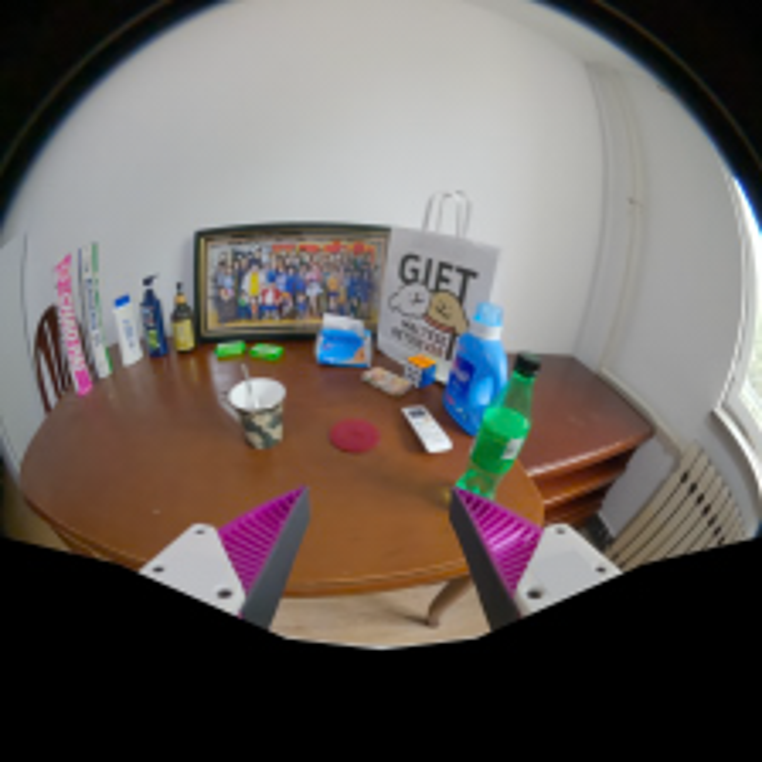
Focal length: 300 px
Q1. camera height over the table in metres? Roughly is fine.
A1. approximately 0.36 m

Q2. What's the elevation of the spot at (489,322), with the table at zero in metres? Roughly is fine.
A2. approximately 0.22 m

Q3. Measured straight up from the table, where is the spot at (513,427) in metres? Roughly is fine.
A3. approximately 0.17 m

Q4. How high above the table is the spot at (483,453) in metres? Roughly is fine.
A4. approximately 0.12 m

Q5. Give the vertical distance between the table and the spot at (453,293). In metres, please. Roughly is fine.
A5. approximately 0.23 m

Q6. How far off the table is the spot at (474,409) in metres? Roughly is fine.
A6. approximately 0.05 m

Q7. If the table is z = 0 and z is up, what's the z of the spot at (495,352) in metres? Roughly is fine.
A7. approximately 0.17 m

